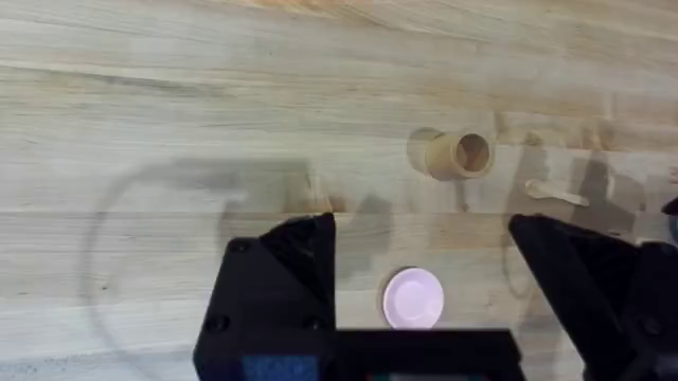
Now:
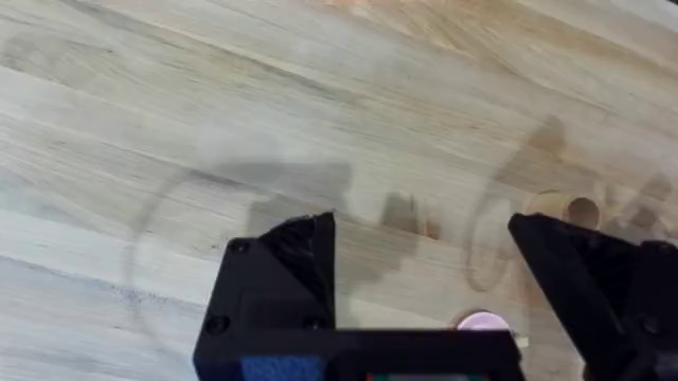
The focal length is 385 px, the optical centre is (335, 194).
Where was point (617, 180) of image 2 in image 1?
[503, 106]
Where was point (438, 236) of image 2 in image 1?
[343, 208]
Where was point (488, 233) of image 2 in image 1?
[392, 191]
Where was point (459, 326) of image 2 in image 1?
[387, 288]
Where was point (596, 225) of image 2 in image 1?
[488, 157]
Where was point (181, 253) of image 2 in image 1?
[68, 305]
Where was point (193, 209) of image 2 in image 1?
[67, 254]
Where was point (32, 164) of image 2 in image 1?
out of view
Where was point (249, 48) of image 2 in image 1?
[79, 62]
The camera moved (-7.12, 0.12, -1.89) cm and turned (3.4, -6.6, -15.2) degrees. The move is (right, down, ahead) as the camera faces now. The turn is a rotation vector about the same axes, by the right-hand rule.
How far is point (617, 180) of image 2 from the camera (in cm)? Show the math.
Same point in image 1: (503, 106)
Lens distortion: small
Corrected for the turn = (503, 106) rotated by (-3.4, 6.6, 15.2) degrees = (572, 180)
Disparity in x = 572 - 617 = -45 px
Pixels from centre = 572 - 335 = 237 px
Depth = (focal length × move right - pixels from centre × move ahead) / disparity = (385 × (-7.12) - 237 × (-1.89)) / (-45) = (-2741.2 - (-447.93)) / (-45) = -2293.27 / (-45) = 51.0 cm
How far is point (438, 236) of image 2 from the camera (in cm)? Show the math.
Same point in image 1: (343, 208)
Lens distortion: small
Corrected for the turn = (343, 208) rotated by (-3.4, 6.6, 15.2) degrees = (380, 238)
Disparity in x = 380 - 438 = -58 px
Pixels from centre = 380 - 335 = 45 px
Depth = (focal length × move right - pixels from centre × move ahead) / disparity = (385 × (-7.12) - 45 × (-1.89)) / (-58) = (-2741.2 - (-85.05)) / (-58) = -2656.15 / (-58) = 45.8 cm
